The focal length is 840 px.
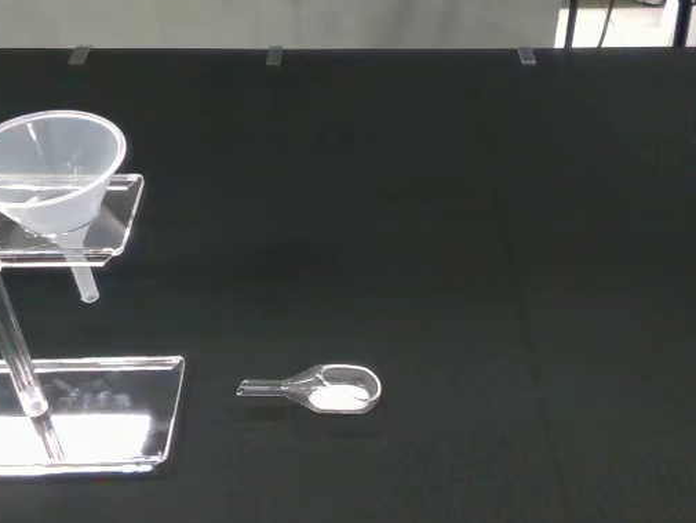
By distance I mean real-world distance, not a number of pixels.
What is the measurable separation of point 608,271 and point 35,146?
477 millimetres

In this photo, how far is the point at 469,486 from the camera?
1.881ft

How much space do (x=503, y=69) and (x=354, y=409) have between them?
54.5 centimetres

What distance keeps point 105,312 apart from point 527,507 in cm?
36.7

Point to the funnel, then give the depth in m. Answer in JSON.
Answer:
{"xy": [44, 175], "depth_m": 0.511}

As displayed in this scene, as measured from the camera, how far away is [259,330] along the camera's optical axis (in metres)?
0.683

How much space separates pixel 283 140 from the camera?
892 millimetres

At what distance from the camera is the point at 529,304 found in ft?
2.305

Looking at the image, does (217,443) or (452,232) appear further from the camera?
(452,232)

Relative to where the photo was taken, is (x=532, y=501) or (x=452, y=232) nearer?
(x=532, y=501)

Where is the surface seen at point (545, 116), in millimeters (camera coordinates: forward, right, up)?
(925, 219, 161)

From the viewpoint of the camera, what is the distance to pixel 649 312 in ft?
2.278

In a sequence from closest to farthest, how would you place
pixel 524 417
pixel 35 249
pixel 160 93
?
1. pixel 35 249
2. pixel 524 417
3. pixel 160 93

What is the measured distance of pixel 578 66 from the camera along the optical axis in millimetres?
1007

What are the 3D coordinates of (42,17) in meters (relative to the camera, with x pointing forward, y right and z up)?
(1.381, -0.492, 0.394)

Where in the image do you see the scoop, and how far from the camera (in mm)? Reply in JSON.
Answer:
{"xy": [324, 389], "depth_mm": 629}

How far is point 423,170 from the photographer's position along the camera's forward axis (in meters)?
0.850

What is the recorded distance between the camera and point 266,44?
4.590 ft

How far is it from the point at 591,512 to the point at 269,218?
15.38 inches
